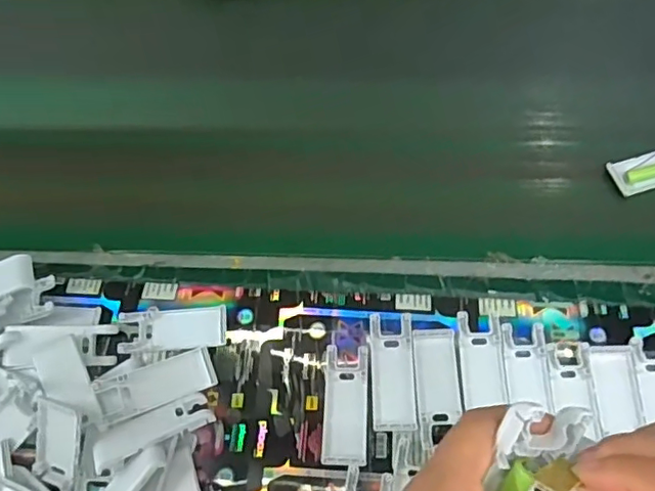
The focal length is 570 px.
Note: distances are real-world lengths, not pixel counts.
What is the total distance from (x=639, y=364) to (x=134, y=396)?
45.8 cm

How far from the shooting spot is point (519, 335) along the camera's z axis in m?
0.545

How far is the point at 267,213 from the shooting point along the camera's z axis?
2.660ft

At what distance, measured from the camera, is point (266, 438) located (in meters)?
0.519

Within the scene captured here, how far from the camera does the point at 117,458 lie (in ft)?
1.641

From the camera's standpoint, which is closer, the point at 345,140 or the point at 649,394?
the point at 649,394

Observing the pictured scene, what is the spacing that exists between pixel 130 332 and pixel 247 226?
291 mm

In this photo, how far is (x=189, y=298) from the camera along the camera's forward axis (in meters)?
0.569

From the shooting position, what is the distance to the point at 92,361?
0.534m

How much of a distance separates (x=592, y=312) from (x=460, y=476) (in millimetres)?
363

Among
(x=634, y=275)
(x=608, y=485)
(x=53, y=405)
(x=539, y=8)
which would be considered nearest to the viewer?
(x=608, y=485)

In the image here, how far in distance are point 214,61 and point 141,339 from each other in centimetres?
42.4

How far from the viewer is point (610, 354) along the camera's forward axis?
1.717 ft

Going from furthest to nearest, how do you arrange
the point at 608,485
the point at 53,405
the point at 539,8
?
1. the point at 539,8
2. the point at 53,405
3. the point at 608,485

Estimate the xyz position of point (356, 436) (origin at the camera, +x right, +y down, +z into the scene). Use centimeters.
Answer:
(2.6, 16.9, 50.8)

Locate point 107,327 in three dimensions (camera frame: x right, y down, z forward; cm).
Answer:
(-21.3, 8.0, 55.5)

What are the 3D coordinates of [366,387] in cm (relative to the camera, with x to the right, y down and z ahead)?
(3.6, 13.0, 52.5)

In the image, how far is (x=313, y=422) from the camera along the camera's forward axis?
52.2 centimetres

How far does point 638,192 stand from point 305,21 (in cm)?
46.7

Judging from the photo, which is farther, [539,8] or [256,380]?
[539,8]

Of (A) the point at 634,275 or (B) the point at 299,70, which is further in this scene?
(B) the point at 299,70

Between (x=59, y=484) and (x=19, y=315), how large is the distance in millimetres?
159

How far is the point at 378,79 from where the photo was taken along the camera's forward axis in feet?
2.538
